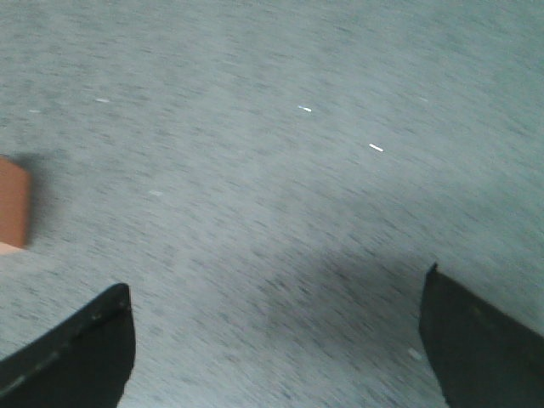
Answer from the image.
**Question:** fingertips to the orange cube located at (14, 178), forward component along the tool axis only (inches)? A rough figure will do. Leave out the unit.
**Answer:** 7

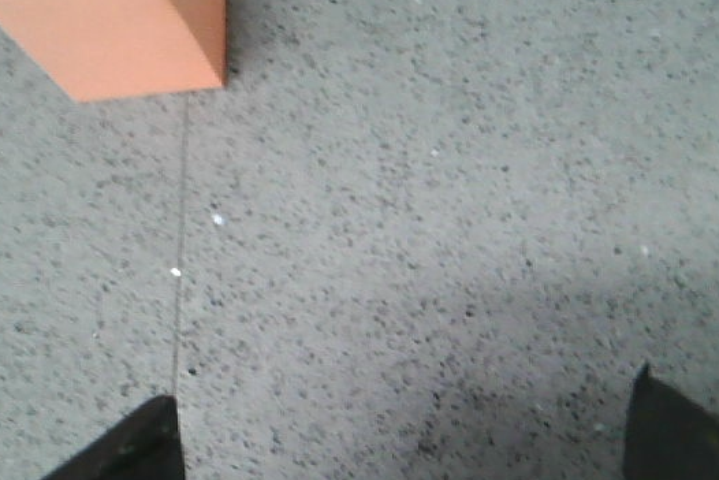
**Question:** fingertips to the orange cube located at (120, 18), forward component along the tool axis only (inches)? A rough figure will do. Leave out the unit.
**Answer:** 6

